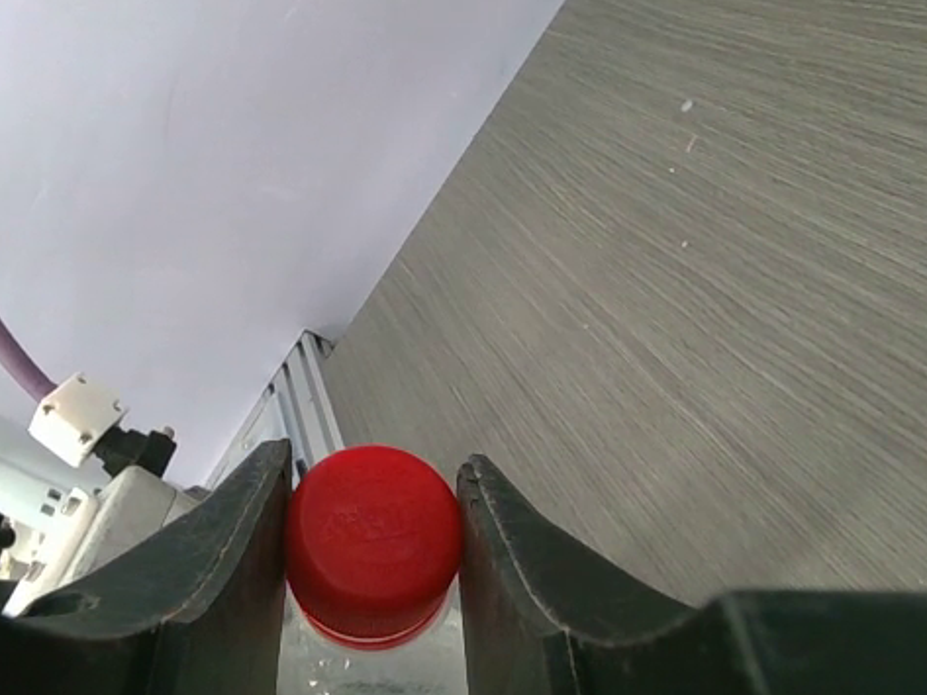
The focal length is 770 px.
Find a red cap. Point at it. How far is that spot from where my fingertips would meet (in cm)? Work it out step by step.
Where the fingertips would meet: pixel (374, 464), depth ≈ 14.9 cm
Red cap: pixel (375, 513), depth ≈ 12.3 cm
Ahead = object depth - fingertip depth = 12.3 - 14.9 = -2.6 cm
Right of the fingertips ≈ 0.1 cm
Down from the fingertips ≈ 0.5 cm
Total distance = √(ahead² + right² + down²) = √((-2.6)² + 0.1² + 0.5²) = 2.6 cm
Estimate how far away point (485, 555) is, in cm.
10.1
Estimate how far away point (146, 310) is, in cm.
75.4
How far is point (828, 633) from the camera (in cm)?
3.2
